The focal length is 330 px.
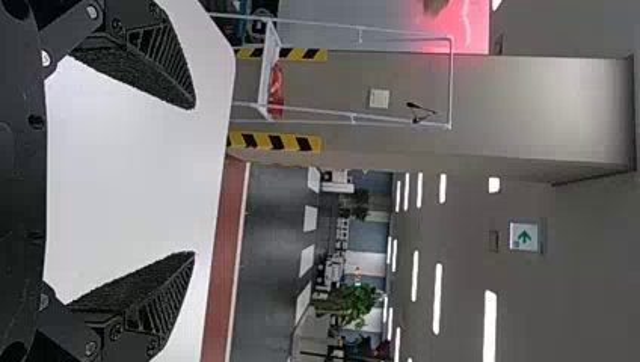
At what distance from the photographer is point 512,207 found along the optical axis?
343.1 cm

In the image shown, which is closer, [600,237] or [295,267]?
[600,237]

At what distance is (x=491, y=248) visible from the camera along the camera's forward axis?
12.517 feet

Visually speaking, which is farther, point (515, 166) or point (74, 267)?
point (515, 166)

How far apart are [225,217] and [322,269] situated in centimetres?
749.7

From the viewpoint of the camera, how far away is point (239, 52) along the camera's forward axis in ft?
7.571

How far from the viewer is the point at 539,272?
2842 millimetres

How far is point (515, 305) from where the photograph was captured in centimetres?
321.4

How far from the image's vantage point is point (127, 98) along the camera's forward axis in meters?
0.383

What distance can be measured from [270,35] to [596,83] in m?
2.043

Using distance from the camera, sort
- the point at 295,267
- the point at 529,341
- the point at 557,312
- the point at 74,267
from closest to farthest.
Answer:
the point at 74,267 → the point at 557,312 → the point at 529,341 → the point at 295,267

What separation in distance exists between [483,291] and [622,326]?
214.3 centimetres

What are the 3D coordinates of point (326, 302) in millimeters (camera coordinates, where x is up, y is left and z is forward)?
(-3235, -173, 8582)

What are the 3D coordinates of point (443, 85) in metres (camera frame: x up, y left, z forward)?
(0.617, -0.801, 2.124)

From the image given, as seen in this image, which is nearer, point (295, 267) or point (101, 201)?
point (101, 201)

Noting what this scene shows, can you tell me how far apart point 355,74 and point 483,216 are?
9.899 feet

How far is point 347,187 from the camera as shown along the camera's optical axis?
924.6 cm

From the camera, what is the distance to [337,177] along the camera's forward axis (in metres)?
9.432

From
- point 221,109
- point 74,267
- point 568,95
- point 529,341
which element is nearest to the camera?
point 74,267

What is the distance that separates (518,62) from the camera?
2084mm

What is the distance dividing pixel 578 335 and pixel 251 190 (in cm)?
293.1

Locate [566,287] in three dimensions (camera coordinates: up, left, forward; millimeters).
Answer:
(-824, -1881, 2468)

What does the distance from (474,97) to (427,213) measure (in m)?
5.860
